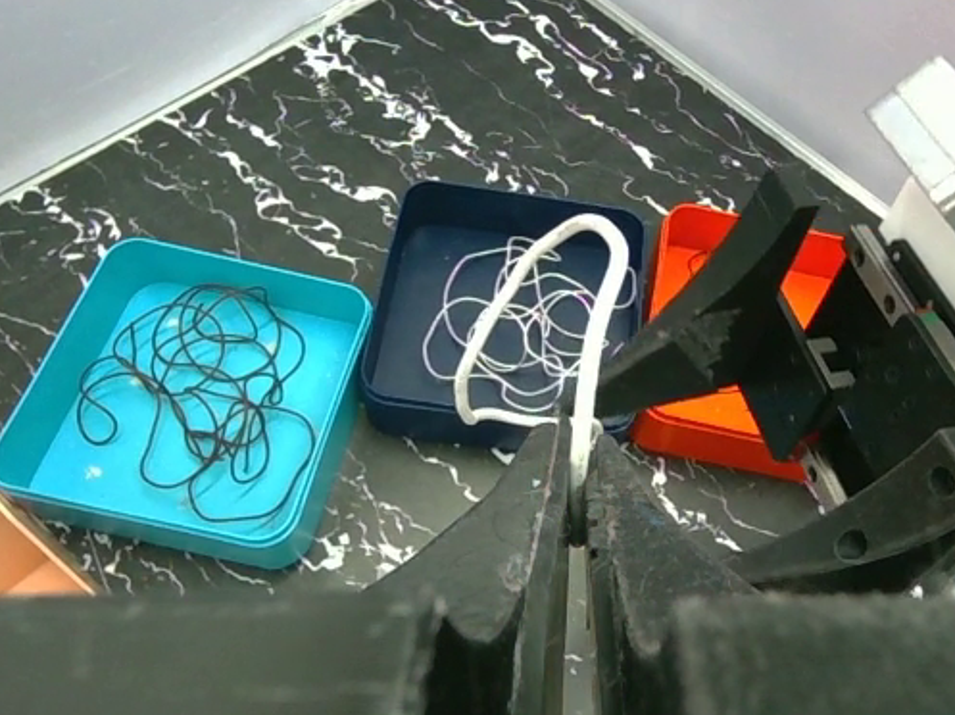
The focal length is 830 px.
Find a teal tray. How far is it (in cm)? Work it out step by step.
Position in the image: (45, 454)
Edges: (148, 540), (214, 255)
Span in the image = √((214 − 148)² + (540 − 255)²) = 293 px
Actual span ≈ 19.6 cm
Depth = focal length × actual span / span in the image = 830 × 19.6 / 293 = 55.5 cm
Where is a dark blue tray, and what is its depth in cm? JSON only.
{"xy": [458, 221], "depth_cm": 66.3}
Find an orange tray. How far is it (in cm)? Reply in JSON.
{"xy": [702, 429], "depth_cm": 56.0}
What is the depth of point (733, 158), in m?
0.75
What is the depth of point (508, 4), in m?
0.81
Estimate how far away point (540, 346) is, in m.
0.62
